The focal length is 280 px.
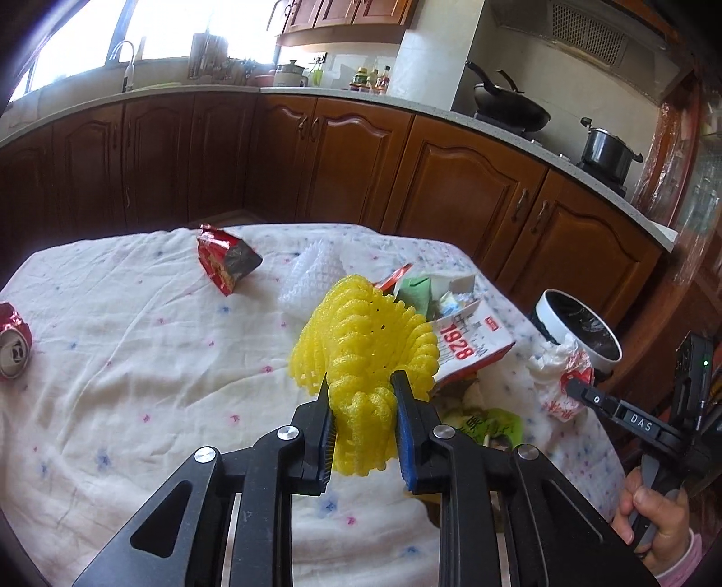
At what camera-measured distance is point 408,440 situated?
0.249ft

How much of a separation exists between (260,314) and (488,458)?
0.286 metres

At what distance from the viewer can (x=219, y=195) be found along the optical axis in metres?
1.319

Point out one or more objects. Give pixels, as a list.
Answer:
- yellow foam net (361, 361)

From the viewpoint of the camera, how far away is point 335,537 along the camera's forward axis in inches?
5.43

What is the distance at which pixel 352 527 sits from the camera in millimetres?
148

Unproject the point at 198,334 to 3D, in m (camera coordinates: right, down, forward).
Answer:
(-0.166, 0.029, 0.242)

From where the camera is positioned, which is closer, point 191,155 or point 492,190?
point 492,190

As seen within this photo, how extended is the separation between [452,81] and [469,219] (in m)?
0.702

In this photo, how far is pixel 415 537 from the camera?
5.90 inches

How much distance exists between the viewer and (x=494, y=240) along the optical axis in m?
0.691

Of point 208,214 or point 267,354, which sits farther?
point 208,214

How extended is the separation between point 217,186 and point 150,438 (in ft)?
4.996

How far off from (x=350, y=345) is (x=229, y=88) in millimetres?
1548

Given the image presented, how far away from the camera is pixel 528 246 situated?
0.642 m

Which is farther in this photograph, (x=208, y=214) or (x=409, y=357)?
(x=208, y=214)

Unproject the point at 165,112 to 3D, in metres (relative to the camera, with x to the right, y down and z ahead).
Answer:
(-0.925, -0.885, 0.804)

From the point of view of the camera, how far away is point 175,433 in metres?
0.154
